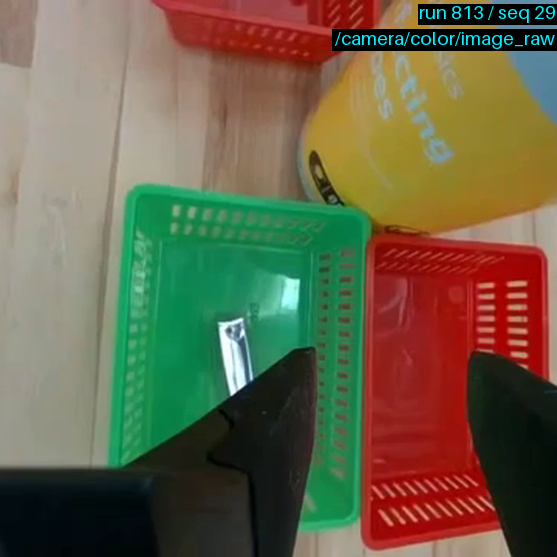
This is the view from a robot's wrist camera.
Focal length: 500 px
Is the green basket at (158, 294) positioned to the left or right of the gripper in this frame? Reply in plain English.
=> Relative to my fingers, the green basket at (158, 294) is on my left.
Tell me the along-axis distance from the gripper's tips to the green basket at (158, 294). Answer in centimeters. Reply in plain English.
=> The forward offset of the green basket at (158, 294) from the gripper's fingertips along the gripper's pointing direction is 15.0 cm.
